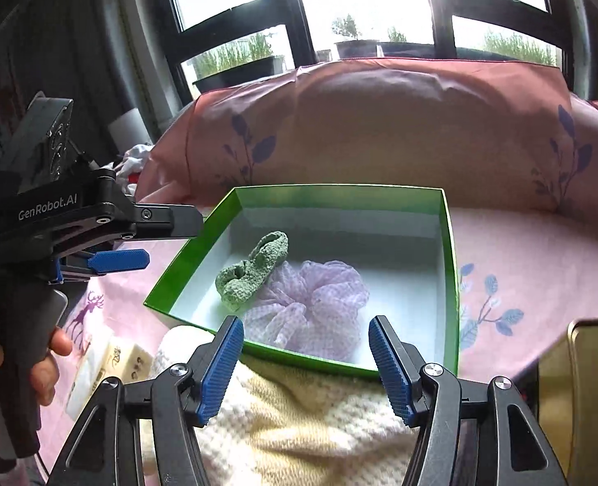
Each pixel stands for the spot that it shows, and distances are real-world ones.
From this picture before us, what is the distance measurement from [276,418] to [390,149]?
379 millimetres

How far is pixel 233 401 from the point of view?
4.73 inches

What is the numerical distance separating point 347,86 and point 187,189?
402mm

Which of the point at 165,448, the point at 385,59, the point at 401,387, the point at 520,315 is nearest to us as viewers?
the point at 165,448

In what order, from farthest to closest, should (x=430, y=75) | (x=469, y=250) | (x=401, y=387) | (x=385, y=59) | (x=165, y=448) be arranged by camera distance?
(x=385, y=59) > (x=430, y=75) > (x=469, y=250) > (x=401, y=387) > (x=165, y=448)

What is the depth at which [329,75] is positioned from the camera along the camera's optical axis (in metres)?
0.371

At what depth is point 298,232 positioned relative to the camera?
34.6 cm

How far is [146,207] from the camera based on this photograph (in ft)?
0.345

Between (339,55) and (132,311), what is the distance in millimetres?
1174

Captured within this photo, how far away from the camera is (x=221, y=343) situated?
0.300 feet

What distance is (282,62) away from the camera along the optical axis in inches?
36.89

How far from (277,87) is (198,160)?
8.96 inches

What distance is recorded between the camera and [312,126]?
0.392 m

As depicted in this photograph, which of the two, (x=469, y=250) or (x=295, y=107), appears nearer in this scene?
(x=469, y=250)

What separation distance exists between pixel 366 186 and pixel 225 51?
1161 millimetres

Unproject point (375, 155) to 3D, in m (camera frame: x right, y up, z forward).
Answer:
(0.121, 0.140, 0.374)

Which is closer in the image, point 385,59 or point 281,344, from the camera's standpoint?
point 281,344

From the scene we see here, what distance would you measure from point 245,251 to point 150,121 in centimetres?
115.7

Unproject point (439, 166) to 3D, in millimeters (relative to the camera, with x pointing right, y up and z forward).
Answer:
(216, 121, 337)

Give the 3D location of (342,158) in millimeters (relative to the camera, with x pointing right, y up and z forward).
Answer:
(71, 140, 397)

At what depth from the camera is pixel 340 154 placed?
15.56 inches

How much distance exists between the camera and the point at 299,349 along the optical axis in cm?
19.7

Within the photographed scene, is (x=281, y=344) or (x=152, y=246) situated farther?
(x=152, y=246)
